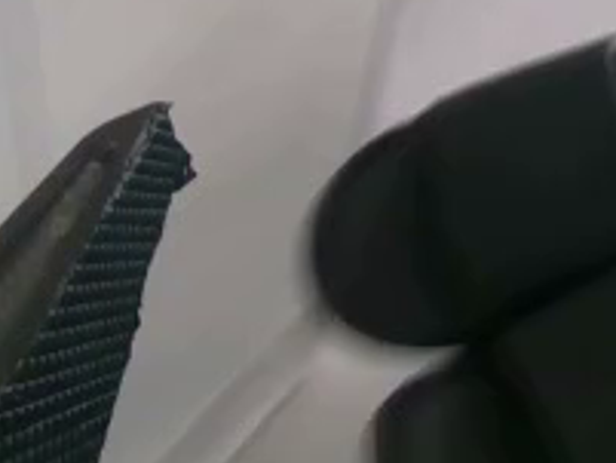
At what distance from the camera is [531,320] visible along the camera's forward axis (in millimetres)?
325

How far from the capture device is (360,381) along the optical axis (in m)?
0.967

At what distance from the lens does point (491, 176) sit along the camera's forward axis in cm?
33.6

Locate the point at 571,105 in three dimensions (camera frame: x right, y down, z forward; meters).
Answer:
(0.090, -0.043, 0.333)

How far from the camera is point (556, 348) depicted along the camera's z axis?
1.054 ft

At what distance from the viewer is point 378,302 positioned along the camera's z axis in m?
0.346

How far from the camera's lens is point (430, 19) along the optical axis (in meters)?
1.370

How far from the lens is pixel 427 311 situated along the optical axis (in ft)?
1.112

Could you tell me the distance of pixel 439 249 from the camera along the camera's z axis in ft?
1.106

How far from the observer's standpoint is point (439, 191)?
1.118 ft
